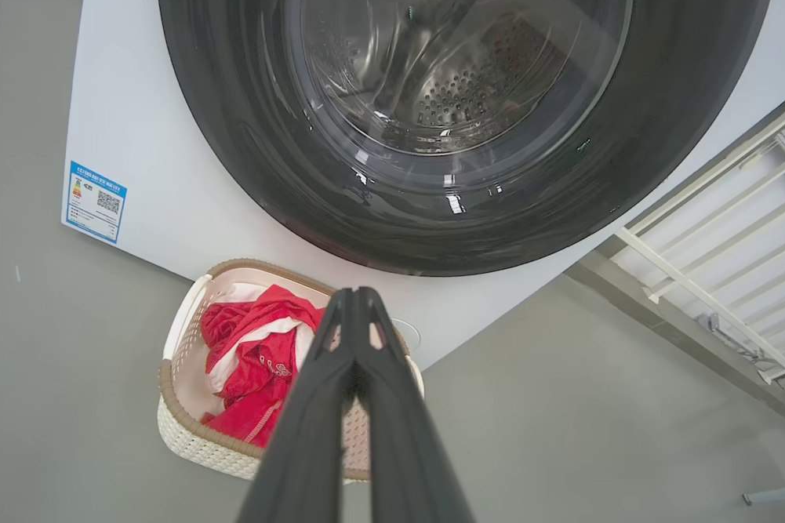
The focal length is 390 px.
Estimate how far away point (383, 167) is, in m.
0.442
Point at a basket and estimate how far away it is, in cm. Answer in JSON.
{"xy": [194, 441], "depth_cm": 33.4}
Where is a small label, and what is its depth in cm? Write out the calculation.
Pixel: (96, 196)
Endpoints: (68, 191), (121, 215)
Size in pixels = sqrt((121 - 68)**2 + (215 - 191)**2) = 58 px
True size ~ 7.1 cm
Depth = focal length * true size / size in pixels = 390 * 7.1 / 58 = 47.7 cm
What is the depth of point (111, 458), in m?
0.400
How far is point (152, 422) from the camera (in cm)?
44.1
